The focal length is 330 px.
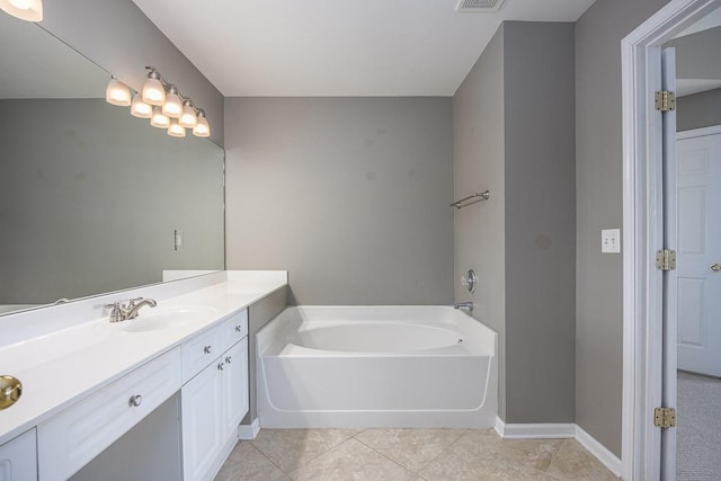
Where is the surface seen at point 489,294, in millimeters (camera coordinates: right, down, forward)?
(826, 346, 2082)

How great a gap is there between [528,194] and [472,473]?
1.50 m

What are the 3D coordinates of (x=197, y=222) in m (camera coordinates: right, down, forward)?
(-1.17, -0.13, 2.34)

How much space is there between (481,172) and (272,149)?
1678mm

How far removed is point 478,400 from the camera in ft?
6.49

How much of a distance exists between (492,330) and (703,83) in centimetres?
260

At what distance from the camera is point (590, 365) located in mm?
1750

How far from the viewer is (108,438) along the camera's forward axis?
2.88ft

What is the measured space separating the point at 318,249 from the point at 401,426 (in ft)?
4.72

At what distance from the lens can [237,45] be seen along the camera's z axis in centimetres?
202

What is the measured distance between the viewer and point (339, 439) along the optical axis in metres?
1.87

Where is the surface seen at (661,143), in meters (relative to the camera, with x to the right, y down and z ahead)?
(1.35, -0.44, 1.46)

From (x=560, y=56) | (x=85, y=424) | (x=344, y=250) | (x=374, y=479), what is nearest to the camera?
(x=85, y=424)

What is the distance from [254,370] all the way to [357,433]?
0.72 meters

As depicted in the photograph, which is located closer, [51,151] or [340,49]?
[51,151]

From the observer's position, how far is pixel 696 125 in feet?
8.81

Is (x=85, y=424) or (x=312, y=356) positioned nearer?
(x=85, y=424)

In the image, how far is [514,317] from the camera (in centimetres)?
187

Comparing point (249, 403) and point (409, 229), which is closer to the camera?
point (249, 403)

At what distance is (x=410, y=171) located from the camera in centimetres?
276

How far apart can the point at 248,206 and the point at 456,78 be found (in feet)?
6.35

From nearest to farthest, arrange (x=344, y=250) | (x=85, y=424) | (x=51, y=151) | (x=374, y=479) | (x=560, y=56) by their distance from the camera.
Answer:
1. (x=85, y=424)
2. (x=51, y=151)
3. (x=374, y=479)
4. (x=560, y=56)
5. (x=344, y=250)

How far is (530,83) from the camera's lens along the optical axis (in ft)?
6.13
